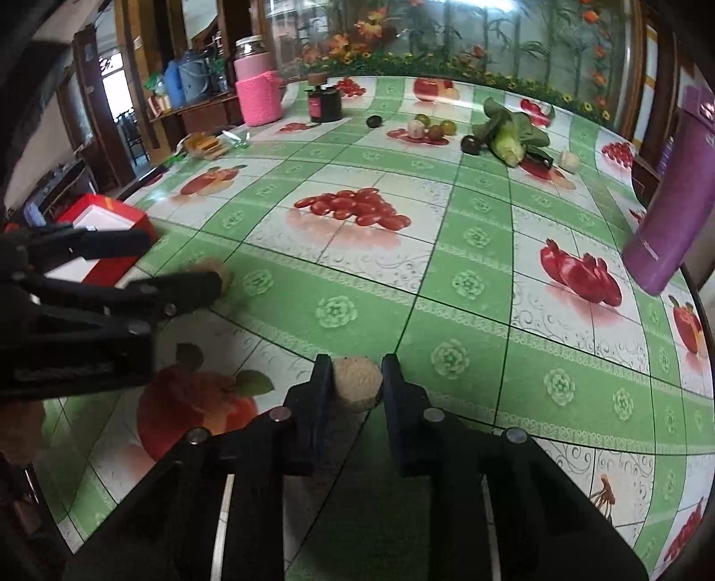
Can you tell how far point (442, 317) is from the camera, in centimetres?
That's 14.6 centimetres.
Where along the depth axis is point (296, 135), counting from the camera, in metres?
It's about 0.355 metres away.
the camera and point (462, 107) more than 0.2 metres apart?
Yes.
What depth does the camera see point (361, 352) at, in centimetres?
Roughly 13.5 centimetres.
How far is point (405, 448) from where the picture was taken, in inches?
Roughly 2.6 inches from the viewpoint.
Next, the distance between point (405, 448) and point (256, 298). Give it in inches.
That's roughly 5.0 inches.
